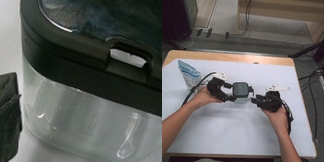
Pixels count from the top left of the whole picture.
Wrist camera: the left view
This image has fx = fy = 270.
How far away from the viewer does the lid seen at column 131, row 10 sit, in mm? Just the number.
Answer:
89
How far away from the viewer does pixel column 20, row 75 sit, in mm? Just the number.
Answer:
169
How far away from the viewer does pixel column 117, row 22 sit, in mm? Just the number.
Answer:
85
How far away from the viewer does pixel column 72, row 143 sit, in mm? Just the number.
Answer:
136
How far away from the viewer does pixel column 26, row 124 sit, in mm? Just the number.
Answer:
150
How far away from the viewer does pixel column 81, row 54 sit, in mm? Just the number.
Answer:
78
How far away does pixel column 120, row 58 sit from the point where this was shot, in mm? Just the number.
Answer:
81
